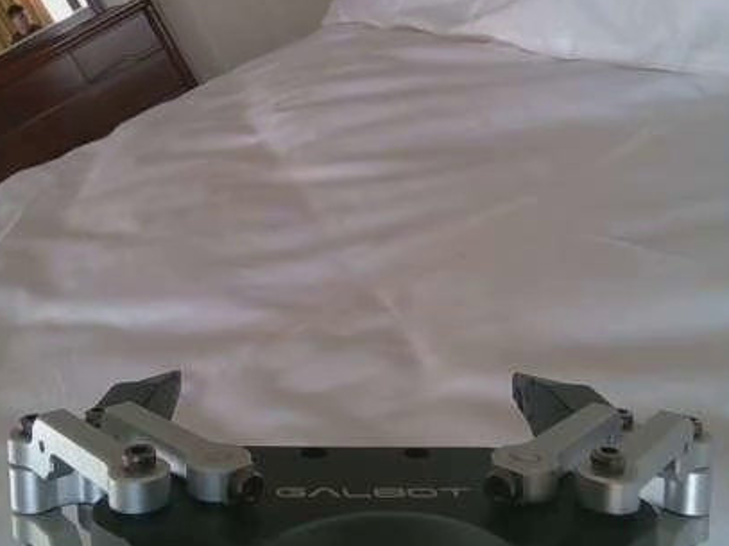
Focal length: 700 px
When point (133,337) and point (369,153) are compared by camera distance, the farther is point (369,153).
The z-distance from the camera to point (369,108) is 70 centimeters.
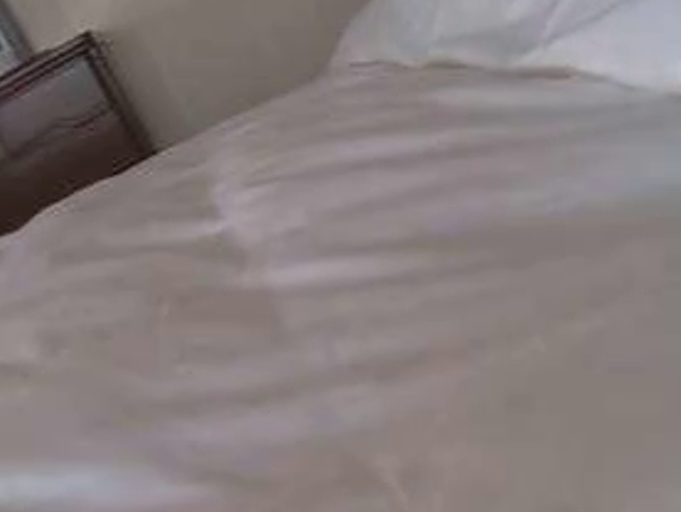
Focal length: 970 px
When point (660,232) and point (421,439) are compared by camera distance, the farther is point (660,232).
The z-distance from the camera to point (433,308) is 44 centimeters.
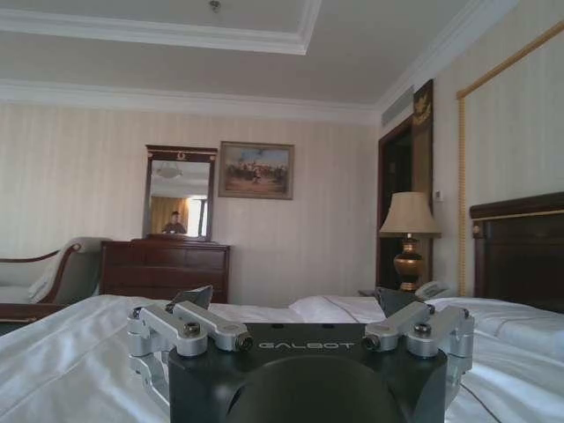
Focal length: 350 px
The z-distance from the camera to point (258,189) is 373 centimeters.
